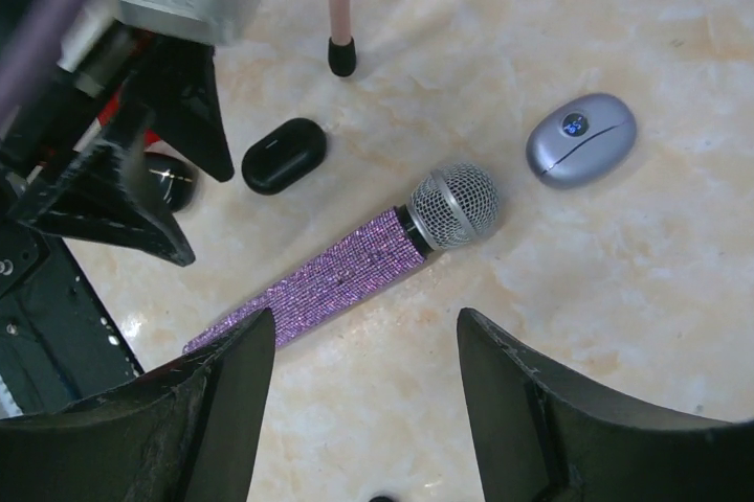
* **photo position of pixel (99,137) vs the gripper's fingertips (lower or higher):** higher
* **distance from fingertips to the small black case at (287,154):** 7.7 in
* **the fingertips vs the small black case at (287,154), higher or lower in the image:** lower
